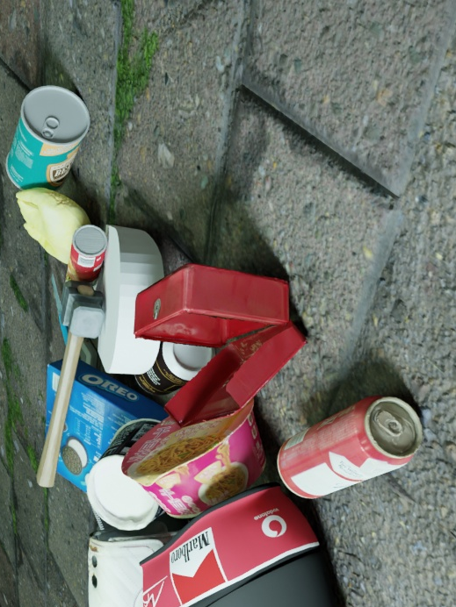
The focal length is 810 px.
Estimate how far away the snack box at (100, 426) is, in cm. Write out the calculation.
Edges: (82, 361), (82, 491)
Physical size ≈ 20.5 cm
Size in the image = 491 − 361 = 130 px
Depth = focal length × physical size ÷ size in the image = 810 × 20.5 ÷ 130 = 127.7 cm
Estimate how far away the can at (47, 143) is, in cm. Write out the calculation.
Edges: (58, 86), (29, 188)
Physical size ≈ 15.9 cm
Size in the image = √((58 − 29)² + (188 − 86)²) = 106 px
Depth = focal length × physical size ÷ size in the image = 810 × 15.9 ÷ 106 = 121.5 cm
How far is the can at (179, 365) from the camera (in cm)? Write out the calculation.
Edges: (136, 383), (214, 350)
Physical size ≈ 11.0 cm
Size in the image = √((214 − 136)² + (383 − 350)²) = 85 px
Depth = focal length × physical size ÷ size in the image = 810 × 11.0 ÷ 85 = 104.8 cm
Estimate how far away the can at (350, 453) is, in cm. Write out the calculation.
Edges: (283, 482), (417, 414)
Physical size ≈ 14.3 cm
Size in the image = √((417 − 283)² + (482 − 414)²) = 150 px
Depth = focal length × physical size ÷ size in the image = 810 × 14.3 ÷ 150 = 77.2 cm
